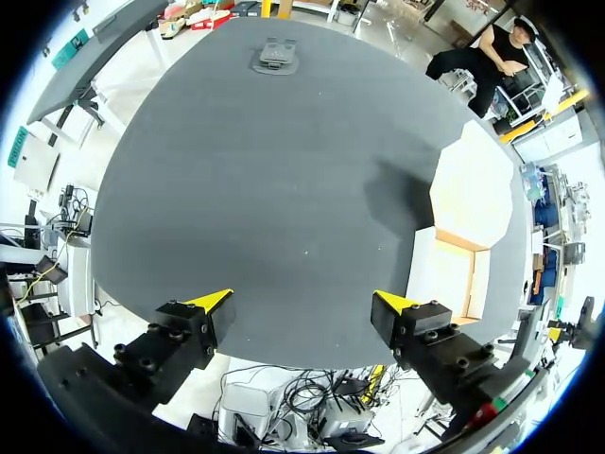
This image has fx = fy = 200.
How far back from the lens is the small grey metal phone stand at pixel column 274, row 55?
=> 26.1 cm
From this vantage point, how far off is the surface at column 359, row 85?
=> 30.2 cm
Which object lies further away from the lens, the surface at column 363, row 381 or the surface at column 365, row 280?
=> the surface at column 363, row 381
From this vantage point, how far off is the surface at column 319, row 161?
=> 26.1 cm
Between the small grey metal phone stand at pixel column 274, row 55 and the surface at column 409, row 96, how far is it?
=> 29.0 cm
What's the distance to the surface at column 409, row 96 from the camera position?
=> 32.5 cm
